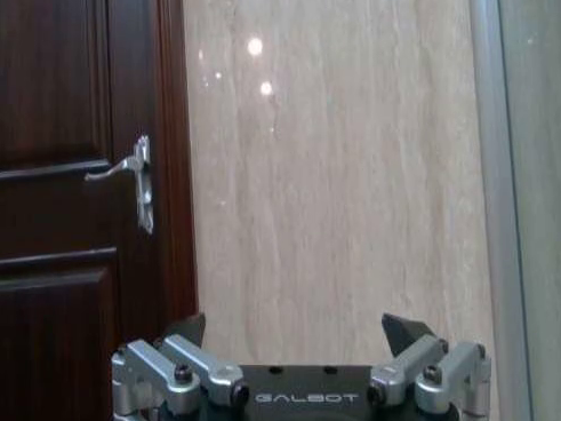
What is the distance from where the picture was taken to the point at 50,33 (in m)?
0.785

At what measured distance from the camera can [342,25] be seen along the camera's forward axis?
67.3cm

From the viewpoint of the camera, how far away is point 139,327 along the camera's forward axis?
77.1 centimetres

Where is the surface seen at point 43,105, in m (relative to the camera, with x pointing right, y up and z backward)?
(-0.510, 0.169, -0.782)

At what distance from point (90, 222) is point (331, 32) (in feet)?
1.874

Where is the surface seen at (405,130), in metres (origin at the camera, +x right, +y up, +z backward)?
(0.227, 0.108, -0.670)

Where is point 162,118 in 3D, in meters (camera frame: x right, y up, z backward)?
(-0.212, 0.125, -0.664)

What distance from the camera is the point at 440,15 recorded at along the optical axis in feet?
2.201

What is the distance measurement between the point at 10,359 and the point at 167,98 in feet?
1.809

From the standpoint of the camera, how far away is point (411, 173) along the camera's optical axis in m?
0.669

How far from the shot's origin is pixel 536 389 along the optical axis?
2.065 ft

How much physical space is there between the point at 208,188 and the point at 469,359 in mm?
559

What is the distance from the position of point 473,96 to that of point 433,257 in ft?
0.761

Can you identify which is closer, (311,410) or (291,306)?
(311,410)

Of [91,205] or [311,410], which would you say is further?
[91,205]

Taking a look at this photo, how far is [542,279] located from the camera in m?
0.628

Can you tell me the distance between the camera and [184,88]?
0.661m

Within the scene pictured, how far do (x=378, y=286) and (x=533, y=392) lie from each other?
0.939 feet

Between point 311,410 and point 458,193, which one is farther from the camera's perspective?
point 458,193

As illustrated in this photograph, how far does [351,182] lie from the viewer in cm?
66.9

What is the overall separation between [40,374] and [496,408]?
0.900 metres
